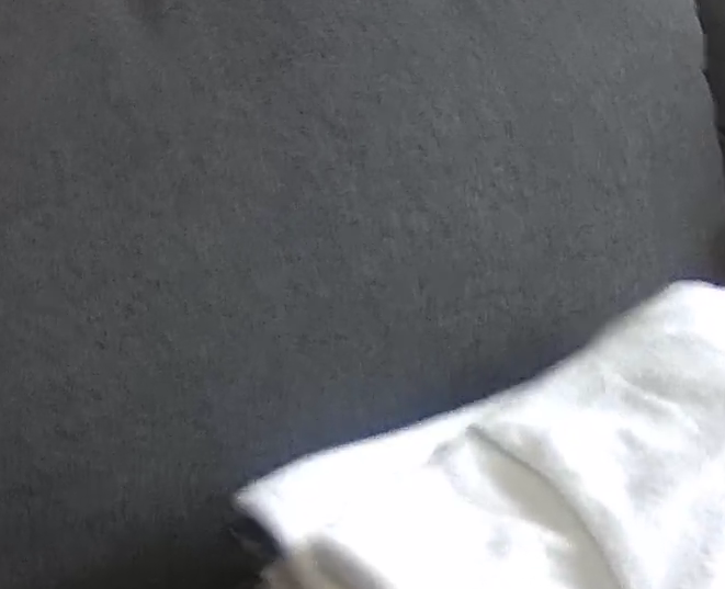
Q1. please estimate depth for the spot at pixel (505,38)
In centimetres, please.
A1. Roughly 33.0 centimetres from the viewpoint.

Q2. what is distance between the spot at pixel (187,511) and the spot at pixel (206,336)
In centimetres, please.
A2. ~6.1 centimetres

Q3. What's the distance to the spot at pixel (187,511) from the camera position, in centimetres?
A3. 27.5 centimetres, roughly.

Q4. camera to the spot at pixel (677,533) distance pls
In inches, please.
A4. 6.7 inches from the camera.

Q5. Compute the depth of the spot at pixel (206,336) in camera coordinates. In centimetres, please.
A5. It's roughly 27.8 centimetres from the lens.

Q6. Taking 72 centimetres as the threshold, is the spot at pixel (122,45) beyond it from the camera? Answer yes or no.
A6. No.

